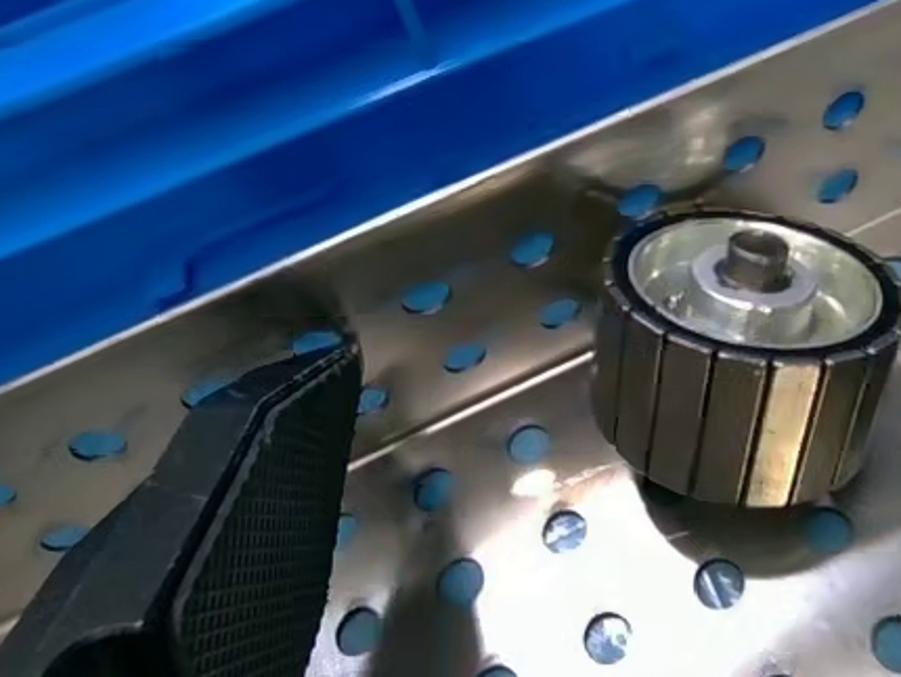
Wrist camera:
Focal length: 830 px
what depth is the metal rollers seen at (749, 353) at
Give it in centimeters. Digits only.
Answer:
9
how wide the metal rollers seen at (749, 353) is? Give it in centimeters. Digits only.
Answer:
3
